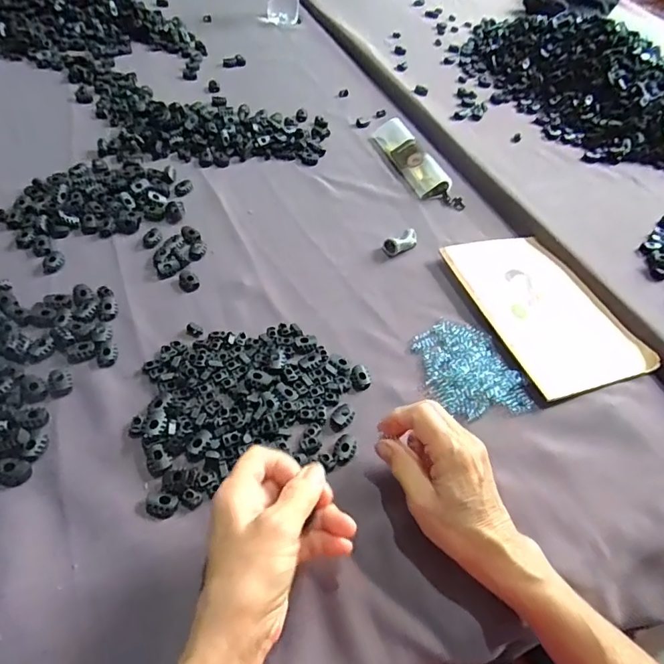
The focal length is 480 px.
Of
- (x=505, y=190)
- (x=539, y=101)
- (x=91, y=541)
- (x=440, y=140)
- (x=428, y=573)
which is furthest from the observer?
(x=539, y=101)

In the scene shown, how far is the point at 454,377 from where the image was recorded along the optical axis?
0.445 meters

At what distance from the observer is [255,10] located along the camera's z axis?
971mm

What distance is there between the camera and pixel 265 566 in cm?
24.5

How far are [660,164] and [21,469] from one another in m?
0.901

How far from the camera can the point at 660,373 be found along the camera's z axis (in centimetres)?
48.0

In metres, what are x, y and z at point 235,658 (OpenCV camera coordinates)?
(-0.046, 0.155, 0.227)

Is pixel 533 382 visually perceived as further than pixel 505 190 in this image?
No

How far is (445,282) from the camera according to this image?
0.534 metres

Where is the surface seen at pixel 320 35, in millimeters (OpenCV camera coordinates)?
(-23, -582, 938)

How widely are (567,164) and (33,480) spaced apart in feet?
2.495

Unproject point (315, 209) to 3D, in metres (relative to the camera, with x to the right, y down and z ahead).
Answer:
(-0.020, -0.151, 0.590)

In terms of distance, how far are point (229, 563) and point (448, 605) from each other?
6.70 inches

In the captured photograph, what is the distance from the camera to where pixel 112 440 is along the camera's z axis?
1.223 feet

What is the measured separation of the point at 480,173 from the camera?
26.45 inches

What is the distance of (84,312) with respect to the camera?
438 mm

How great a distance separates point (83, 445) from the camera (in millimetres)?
367

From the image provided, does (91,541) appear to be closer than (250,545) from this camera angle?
No

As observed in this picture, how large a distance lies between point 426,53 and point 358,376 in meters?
0.754

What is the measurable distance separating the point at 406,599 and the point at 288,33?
0.985 m

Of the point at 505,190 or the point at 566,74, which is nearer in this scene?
the point at 505,190

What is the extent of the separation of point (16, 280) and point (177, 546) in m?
0.303

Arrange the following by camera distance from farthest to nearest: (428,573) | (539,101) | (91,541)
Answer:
(539,101) → (428,573) → (91,541)
